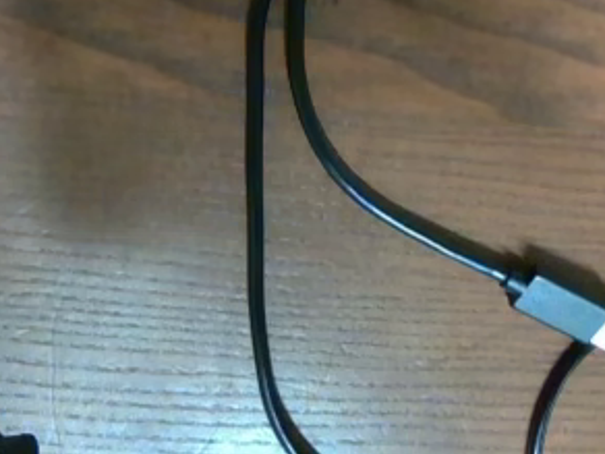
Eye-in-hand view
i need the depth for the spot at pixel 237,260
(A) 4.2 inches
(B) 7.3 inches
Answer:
B
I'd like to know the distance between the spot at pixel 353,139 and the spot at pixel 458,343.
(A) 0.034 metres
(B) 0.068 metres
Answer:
B
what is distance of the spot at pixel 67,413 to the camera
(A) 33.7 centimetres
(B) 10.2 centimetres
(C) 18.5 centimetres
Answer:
C
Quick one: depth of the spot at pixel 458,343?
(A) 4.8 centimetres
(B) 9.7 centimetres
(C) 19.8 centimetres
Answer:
C
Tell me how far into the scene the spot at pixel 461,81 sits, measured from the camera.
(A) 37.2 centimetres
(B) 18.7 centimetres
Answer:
B
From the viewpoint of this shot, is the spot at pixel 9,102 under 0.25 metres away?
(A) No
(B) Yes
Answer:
B
